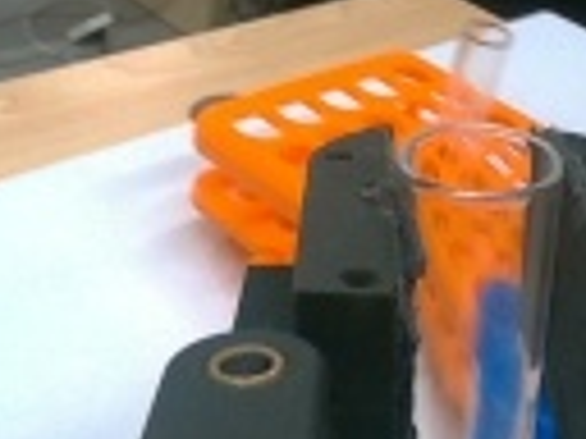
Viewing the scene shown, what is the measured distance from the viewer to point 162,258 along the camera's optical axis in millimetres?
369

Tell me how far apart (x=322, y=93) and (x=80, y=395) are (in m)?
0.15

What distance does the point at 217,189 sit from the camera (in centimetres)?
37.2

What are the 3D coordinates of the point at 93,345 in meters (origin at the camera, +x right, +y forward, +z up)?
(-0.064, 0.328, -0.041)

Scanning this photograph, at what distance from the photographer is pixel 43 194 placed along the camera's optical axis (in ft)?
1.29

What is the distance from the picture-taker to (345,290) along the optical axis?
8.1 cm

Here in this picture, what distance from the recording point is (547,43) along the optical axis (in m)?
0.59

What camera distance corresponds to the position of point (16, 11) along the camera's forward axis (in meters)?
2.04

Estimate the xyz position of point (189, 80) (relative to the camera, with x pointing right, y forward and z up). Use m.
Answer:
(-0.054, 0.533, 0.074)

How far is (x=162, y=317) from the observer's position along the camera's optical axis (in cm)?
34.3

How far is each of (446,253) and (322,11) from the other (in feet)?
1.84

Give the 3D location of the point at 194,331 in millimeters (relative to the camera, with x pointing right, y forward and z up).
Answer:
(-32, 339, -38)

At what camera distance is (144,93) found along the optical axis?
51.4cm

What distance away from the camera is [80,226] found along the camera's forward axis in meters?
0.38
